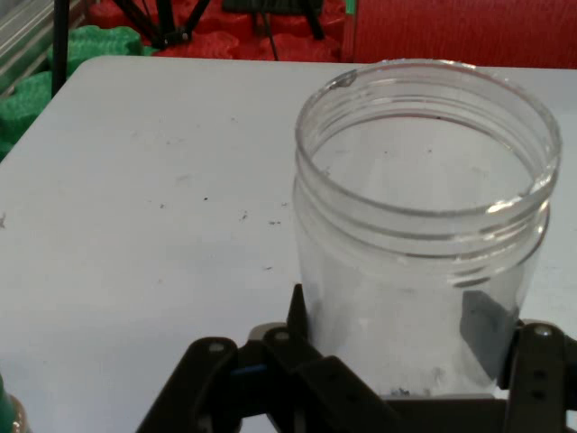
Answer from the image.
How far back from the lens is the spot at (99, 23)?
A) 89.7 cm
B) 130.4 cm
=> A)
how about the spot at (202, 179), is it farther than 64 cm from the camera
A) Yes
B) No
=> B)
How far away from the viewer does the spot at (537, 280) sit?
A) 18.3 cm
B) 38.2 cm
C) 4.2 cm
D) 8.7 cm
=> B)
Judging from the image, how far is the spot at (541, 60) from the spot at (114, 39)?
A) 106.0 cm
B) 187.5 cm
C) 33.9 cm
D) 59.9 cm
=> D)
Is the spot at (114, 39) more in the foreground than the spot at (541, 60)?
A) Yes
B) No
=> B)
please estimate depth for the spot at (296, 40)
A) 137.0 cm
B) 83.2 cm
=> B)
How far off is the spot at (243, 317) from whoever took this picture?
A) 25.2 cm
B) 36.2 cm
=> B)
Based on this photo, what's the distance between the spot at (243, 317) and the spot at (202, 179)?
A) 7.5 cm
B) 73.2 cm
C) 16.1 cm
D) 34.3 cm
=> C)
